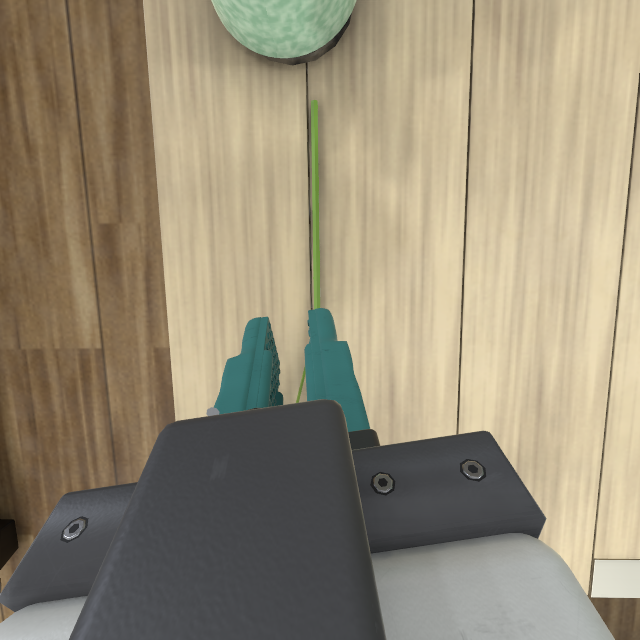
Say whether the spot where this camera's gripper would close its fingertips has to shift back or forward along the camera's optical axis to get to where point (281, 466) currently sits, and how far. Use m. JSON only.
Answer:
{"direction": "back", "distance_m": 0.113}

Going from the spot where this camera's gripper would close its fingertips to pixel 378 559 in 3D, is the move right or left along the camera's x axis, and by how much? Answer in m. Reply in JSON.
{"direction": "right", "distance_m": 0.023}

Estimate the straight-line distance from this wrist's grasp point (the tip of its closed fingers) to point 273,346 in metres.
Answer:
0.011

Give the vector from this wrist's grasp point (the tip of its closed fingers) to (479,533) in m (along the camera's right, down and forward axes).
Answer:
(0.040, 0.028, -0.102)

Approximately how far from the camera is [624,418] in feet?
0.946

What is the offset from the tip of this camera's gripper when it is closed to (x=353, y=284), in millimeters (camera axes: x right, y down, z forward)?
(42, -39, 124)

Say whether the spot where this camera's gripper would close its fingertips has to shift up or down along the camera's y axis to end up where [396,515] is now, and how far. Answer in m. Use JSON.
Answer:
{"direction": "down", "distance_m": 0.027}

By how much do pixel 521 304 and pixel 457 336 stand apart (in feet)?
0.195

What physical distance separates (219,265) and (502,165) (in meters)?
0.249

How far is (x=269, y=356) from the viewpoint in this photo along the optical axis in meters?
0.124

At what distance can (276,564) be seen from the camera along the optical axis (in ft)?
0.114

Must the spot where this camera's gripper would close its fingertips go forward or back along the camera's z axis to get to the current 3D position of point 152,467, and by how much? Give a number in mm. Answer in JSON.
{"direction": "back", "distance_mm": 110}

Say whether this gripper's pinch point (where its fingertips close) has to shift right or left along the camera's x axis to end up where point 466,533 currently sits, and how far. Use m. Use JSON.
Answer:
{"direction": "right", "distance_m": 0.038}

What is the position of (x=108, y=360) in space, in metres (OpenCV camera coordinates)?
(-0.506, 0.097, 0.779)

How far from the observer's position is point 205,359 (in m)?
0.294

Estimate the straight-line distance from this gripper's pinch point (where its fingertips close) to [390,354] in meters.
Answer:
0.152

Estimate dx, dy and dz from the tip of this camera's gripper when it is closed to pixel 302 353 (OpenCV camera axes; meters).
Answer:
(-0.003, 0.021, 0.133)

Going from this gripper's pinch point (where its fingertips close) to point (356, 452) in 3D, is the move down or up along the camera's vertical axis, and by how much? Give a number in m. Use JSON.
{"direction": "down", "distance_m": 0.020}

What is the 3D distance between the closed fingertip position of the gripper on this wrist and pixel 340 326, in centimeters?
13.2

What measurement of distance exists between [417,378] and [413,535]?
246mm
